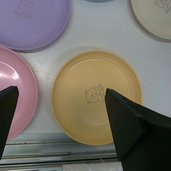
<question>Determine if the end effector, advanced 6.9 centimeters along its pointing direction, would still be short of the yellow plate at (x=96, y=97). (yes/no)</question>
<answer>Yes.</answer>
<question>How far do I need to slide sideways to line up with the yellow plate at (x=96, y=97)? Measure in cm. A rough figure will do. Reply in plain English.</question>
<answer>Taken left-right from the claw, the yellow plate at (x=96, y=97) is located 7 centimeters to the right.</answer>
